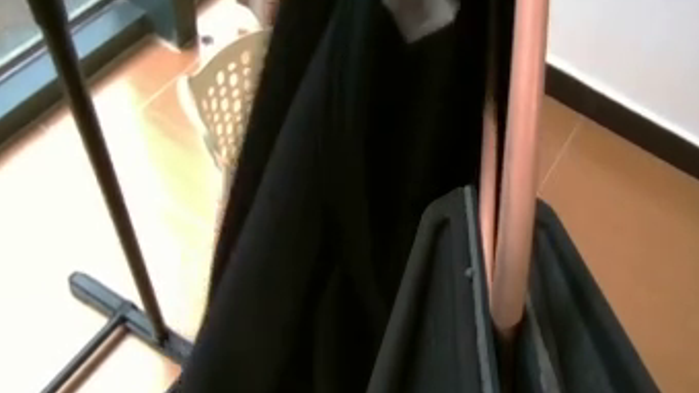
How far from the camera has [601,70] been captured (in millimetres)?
1610

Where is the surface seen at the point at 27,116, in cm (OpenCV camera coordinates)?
(-64.0, -15.8, 145.8)

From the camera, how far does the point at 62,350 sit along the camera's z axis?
3.960 ft

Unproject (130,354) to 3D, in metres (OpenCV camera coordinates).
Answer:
(-0.376, 0.278, 1.209)

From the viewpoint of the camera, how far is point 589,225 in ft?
4.907

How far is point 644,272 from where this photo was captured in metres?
1.427

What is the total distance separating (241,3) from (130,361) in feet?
2.992

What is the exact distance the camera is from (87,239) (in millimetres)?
1343

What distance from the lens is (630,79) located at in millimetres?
1576

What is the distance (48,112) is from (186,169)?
1.040ft

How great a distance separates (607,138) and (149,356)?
3.889 ft

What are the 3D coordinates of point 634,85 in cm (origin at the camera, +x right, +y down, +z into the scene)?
(69.6, -27.2, 157.5)

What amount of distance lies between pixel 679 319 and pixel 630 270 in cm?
15.0

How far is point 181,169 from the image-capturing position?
1.458 meters

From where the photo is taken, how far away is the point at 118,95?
156.1 centimetres

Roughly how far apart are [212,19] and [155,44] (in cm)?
14.8

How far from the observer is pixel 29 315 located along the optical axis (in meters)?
1.241

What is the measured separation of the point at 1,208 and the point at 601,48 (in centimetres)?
133.6
